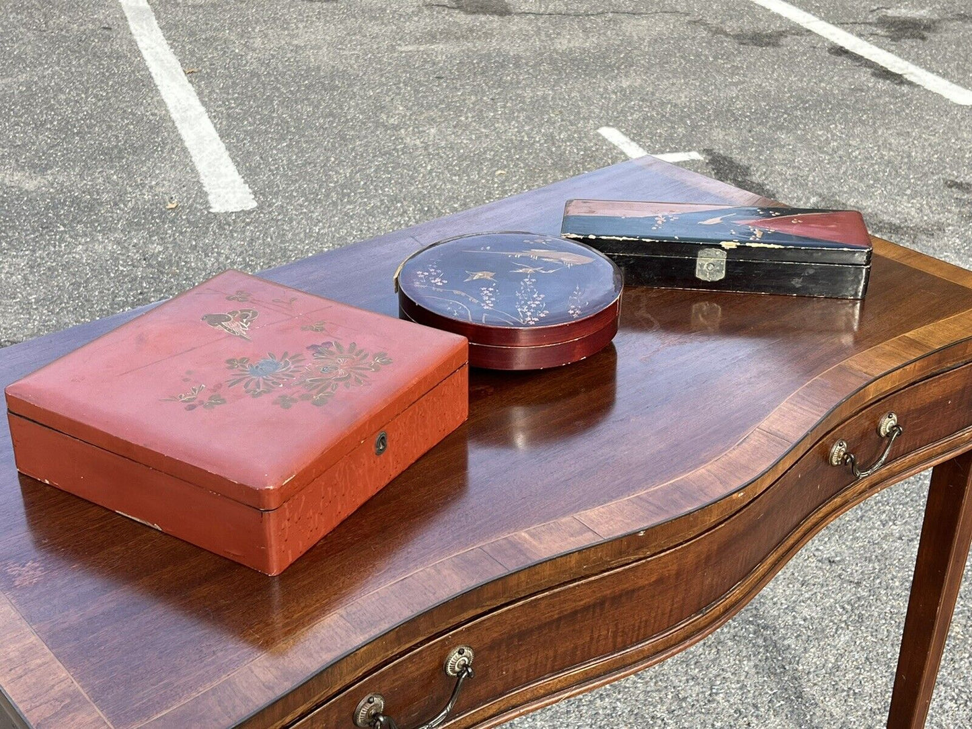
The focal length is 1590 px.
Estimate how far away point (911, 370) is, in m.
1.392
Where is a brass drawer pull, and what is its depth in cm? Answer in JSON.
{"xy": [849, 458], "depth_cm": 138.9}
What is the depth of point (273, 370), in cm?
121.4
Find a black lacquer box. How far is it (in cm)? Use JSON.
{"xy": [727, 247], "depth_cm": 145.7}
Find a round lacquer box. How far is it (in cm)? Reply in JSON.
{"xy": [514, 296], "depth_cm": 136.5}
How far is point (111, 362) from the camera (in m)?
1.212
